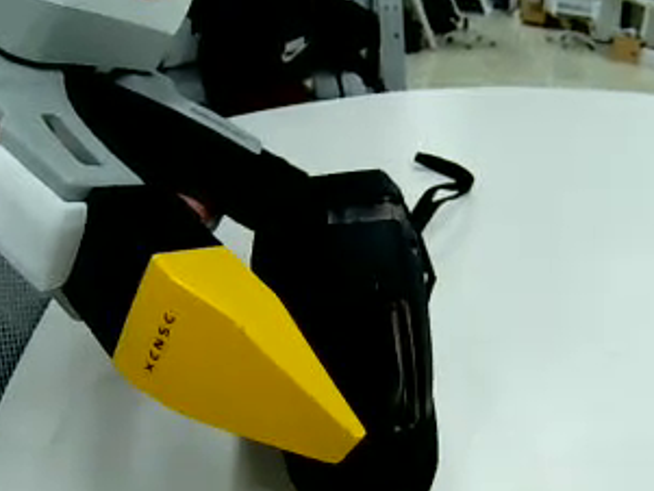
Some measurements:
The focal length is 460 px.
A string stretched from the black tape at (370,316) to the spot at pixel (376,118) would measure 14.5 in.
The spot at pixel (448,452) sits 5.9 in from the camera.
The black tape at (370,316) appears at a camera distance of 4.5 in.
